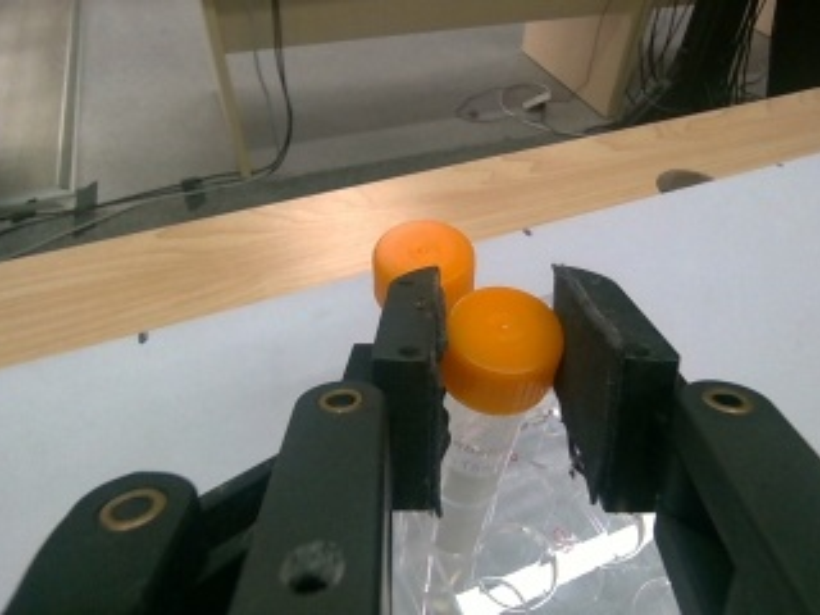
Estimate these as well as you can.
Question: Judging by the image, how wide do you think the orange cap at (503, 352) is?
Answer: Roughly 0.017 meters.

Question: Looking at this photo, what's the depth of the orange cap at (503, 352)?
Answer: That's 0.084 meters.

